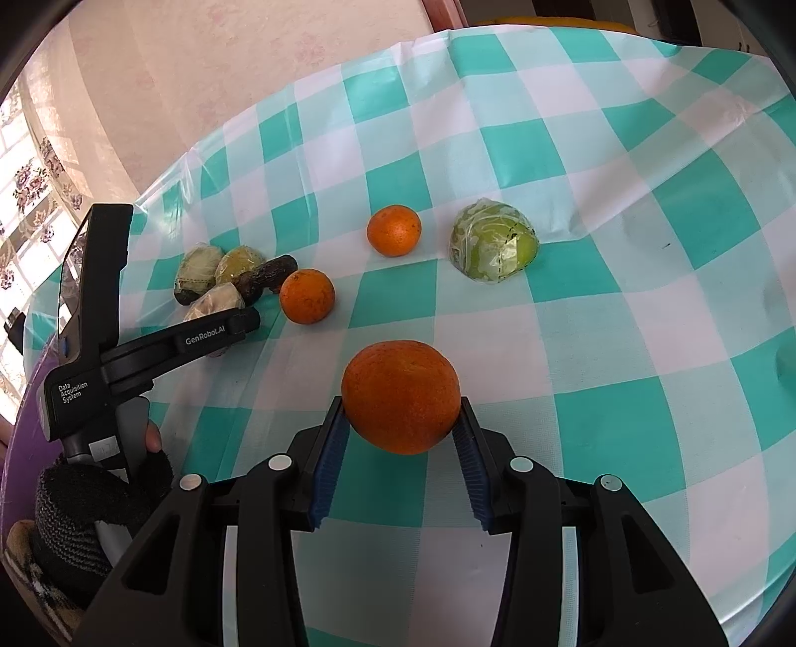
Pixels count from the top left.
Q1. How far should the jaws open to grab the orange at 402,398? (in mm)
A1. 43 mm.

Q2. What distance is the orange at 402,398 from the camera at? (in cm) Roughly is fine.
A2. 10 cm.

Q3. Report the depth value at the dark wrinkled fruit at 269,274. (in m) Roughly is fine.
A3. 0.24 m.

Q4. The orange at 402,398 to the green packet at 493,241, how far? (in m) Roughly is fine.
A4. 0.11 m.

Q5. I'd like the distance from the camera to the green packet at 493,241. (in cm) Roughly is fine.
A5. 17 cm.

